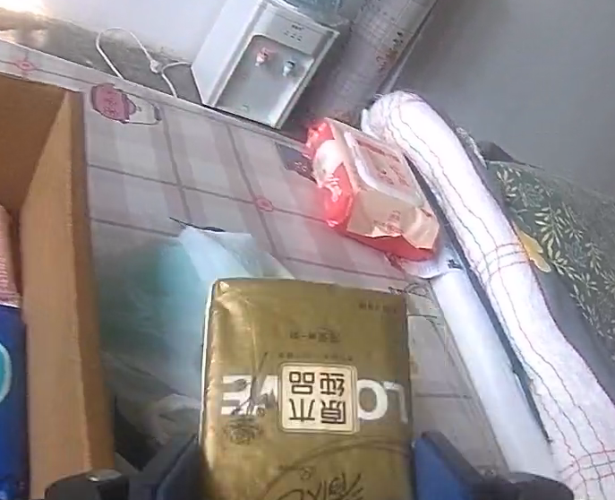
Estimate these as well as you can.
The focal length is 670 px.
nearer of point [249, 379] and point [102, 19] - point [249, 379]
nearer of point [382, 211] and point [174, 42] - point [382, 211]
nearer of point [508, 269] and point [582, 156] - point [508, 269]
lens-to-point [328, 49] distance - 6 ft
point [249, 379] distance from point [174, 42] - 7 ft
